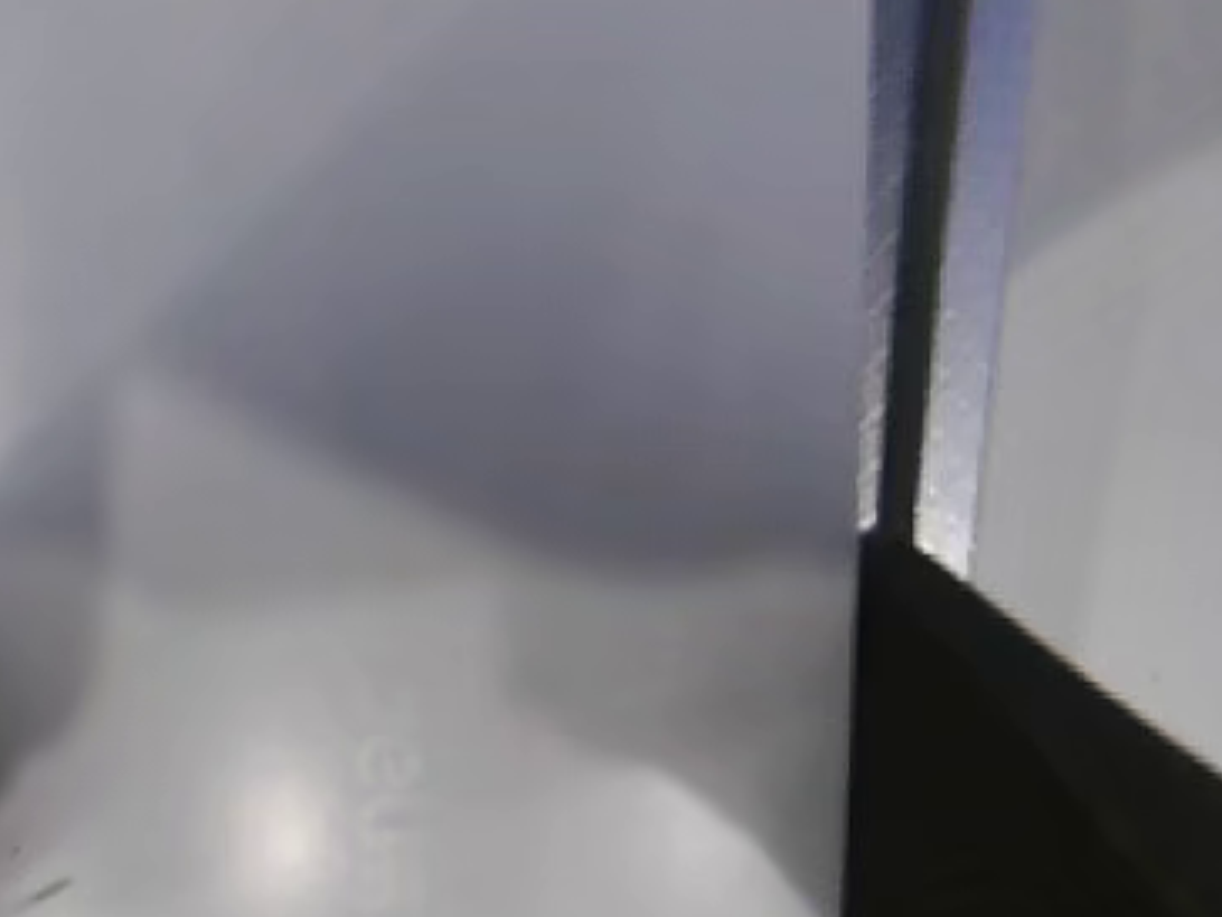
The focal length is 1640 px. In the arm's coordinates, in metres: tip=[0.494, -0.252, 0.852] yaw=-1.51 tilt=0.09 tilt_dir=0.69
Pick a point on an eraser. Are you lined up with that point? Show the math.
Eraser: pixel (391, 226)
Where the gripper would land: (378, 643)
Error right in the image: about 0.001 m
Error up in the image: about 0.035 m
Image right, in the arm's axes = (cos(yaw), sin(yaw)) = (cos(-1.51), sin(-1.51)) = (0.061, -0.998)
Image up, in the arm's axes = (-sin(yaw), cos(yaw)) = (0.998, 0.061)
Move = error right * image right + error up * image up = 0.001 * (0.061, -0.998) + 0.035 * (0.998, 0.061) = (0.035, 0.001) m
Target = tip + move = (0.494, -0.252) + (0.035, 0.001) = (0.529, -0.251) m
Length of the move = sqrt(0.035^2 + 0.001^2) = 0.035 m
Lined up (within 0.02 m)? 0.035 >= 0.02, so no
